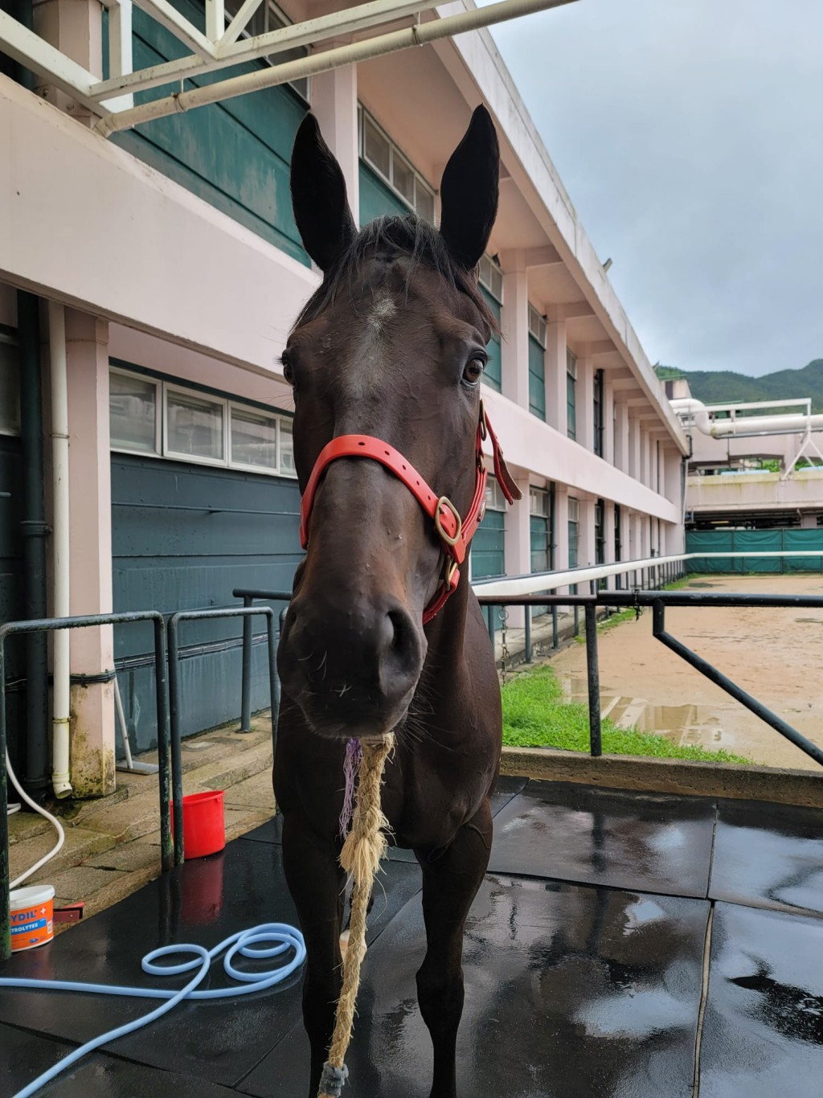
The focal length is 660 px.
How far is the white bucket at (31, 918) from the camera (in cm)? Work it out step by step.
Endpoints: (31, 886), (31, 949)
Actual span ≈ 23.7 cm
Apparent span = 949 − 886 = 63 px
Depth = focal length × actual span ÷ apparent span = 660 × 23.7 ÷ 63 = 248.3 cm
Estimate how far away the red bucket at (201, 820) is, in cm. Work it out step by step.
Endpoints: (203, 792), (204, 858)
Actual span ≈ 32.9 cm
Apparent span = √((204 − 203)² + (858 − 792)²) = 66 px
Depth = focal length × actual span ÷ apparent span = 660 × 32.9 ÷ 66 = 329.0 cm
